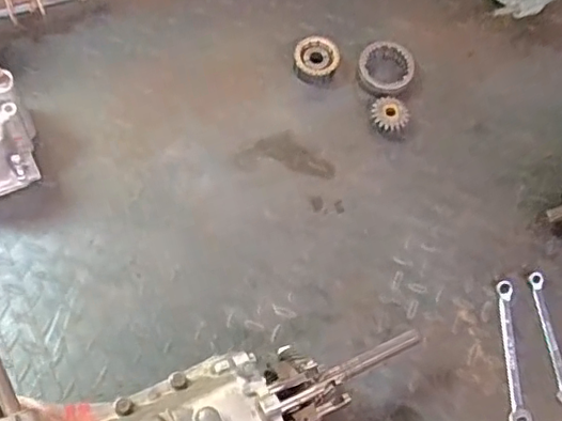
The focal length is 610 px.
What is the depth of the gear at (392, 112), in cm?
77.8
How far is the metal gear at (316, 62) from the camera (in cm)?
79.3
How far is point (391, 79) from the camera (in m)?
0.786
